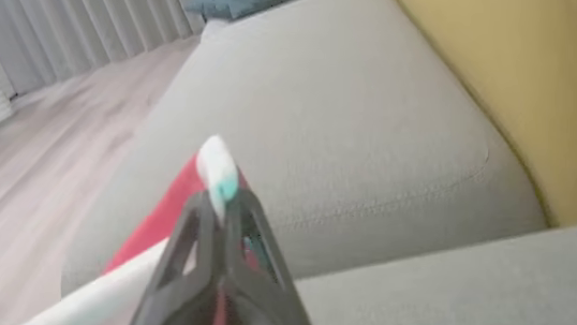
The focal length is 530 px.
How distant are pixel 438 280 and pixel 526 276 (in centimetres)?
5.3

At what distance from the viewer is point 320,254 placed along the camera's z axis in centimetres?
55.3

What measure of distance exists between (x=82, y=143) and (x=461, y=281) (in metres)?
2.159

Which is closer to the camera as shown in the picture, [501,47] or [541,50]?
[541,50]

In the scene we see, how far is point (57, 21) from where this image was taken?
12.189 feet

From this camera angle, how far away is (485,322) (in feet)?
1.066

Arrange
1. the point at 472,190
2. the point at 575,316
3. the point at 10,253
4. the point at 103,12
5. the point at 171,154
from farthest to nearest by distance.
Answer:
the point at 103,12
the point at 10,253
the point at 171,154
the point at 472,190
the point at 575,316

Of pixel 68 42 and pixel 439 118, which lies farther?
pixel 68 42

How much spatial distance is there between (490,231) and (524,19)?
198mm

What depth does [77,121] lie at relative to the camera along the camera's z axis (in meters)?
2.637

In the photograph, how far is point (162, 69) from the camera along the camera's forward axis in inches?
119.87

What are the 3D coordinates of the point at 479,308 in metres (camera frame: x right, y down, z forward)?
(0.115, 0.089, 0.337)

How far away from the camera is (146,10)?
366.2 cm

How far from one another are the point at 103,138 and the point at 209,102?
4.788 feet

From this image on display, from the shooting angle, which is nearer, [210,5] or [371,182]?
[371,182]

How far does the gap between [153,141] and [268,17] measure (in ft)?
2.227

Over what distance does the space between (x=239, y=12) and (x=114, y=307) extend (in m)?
1.527

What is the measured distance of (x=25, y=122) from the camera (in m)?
3.032

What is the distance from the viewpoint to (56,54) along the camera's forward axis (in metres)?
3.822

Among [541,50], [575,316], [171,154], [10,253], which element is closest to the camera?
[575,316]

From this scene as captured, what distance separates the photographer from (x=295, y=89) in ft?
2.734

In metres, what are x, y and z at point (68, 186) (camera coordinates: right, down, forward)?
(-0.807, 0.087, 1.849)

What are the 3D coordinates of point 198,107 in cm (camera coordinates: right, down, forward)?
(-15.7, -9.6, 91.1)
